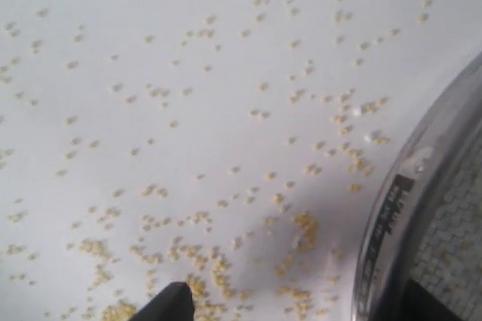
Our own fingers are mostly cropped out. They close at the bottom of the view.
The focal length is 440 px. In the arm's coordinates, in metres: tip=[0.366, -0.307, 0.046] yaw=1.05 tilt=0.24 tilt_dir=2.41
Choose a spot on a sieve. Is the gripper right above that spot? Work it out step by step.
Sieve: at (471, 221)
Going straight down, the gripper lands at: (289, 294)
Gap right in the picture: about 0.052 m
Gap up in the picture: about 0.023 m
Picture right, in the arm's axes = (cos(yaw), sin(yaw)) = (cos(1.05), sin(1.05)) = (0.498, 0.867)
Picture up, in the arm's axes = (-sin(yaw), cos(yaw)) = (-0.867, 0.498)
Move = gap right * picture right + gap up * picture up = 0.052 * (0.498, 0.867) + 0.023 * (-0.867, 0.498) = (0.006, 0.057) m
Target = tip + move = (0.366, -0.307) + (0.006, 0.057) = (0.372, -0.250) m
Length of the move = sqrt(0.006^2 + 0.057^2) = 0.057 m
Lined up (within 0.02 m)? 0.057 >= 0.02, so no
